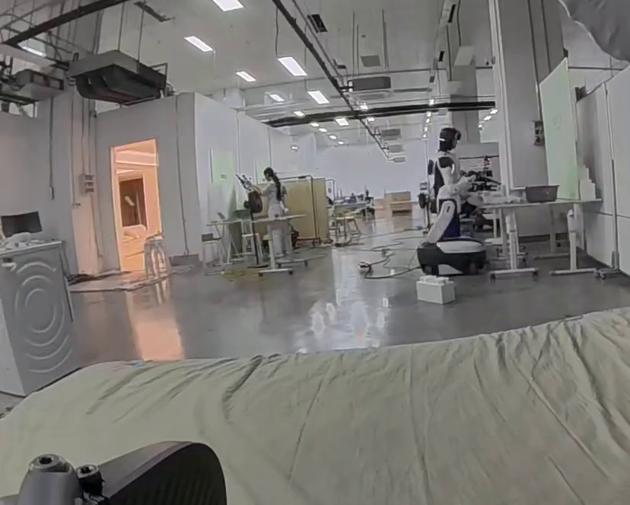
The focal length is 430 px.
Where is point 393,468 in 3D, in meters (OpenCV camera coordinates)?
(0.104, 0.345, 0.635)

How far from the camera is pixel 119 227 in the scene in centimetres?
751.3

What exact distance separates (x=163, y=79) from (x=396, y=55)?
4471mm

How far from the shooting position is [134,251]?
7.586m

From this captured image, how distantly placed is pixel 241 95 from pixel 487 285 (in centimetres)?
638.0

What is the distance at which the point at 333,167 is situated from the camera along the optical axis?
778.0 centimetres

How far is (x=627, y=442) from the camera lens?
1.705 ft

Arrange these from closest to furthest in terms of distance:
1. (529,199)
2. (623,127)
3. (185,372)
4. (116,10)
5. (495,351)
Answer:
1. (495,351)
2. (185,372)
3. (623,127)
4. (529,199)
5. (116,10)

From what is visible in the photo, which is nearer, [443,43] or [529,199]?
[529,199]

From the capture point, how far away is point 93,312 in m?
4.941

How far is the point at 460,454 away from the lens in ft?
2.076

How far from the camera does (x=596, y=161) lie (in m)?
3.403

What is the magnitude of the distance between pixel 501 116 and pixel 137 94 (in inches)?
239.65

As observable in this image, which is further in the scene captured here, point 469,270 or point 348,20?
point 348,20

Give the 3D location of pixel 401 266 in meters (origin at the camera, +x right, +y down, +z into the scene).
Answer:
(1.046, 0.170, 5.242)

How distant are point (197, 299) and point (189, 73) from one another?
4696 mm

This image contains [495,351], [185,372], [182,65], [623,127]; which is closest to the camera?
[495,351]

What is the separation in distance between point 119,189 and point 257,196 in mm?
2902

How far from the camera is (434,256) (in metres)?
4.239

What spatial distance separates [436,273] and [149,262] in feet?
15.010

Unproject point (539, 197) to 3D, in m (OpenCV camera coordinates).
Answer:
(2.095, -0.527, 3.688)

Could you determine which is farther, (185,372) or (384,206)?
(384,206)

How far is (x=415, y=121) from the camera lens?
24.157 ft
